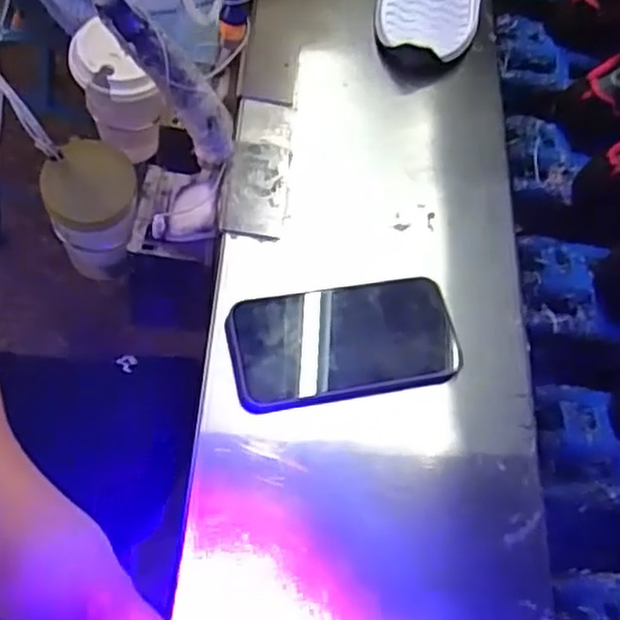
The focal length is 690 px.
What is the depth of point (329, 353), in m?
0.489
